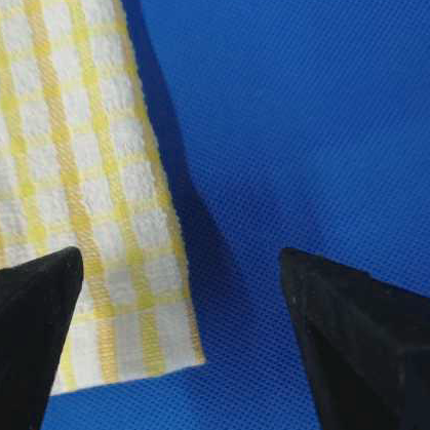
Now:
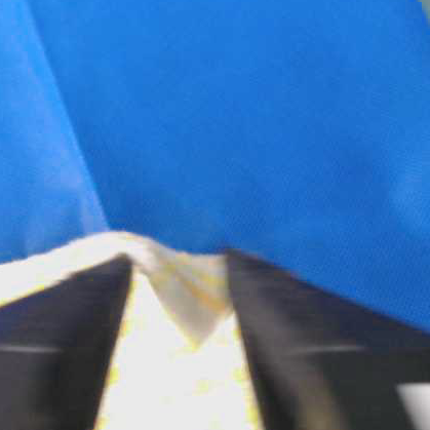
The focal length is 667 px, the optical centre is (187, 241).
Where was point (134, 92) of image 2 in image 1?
out of view
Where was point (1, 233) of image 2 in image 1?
out of view
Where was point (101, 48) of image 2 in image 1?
out of view
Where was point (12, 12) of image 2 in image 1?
out of view
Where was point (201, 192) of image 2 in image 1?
out of view
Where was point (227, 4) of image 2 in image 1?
out of view
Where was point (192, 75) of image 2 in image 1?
out of view
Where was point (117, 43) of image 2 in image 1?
out of view
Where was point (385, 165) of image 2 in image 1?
out of view
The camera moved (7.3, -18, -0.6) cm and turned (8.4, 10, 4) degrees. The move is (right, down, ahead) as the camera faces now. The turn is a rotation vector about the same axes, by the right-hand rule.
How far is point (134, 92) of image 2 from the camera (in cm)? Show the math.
In image 1: out of view, so can't triangulate
Depth ≈ 26.5 cm
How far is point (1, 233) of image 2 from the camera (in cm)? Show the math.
In image 1: out of view, so can't triangulate
Depth ≈ 24.8 cm
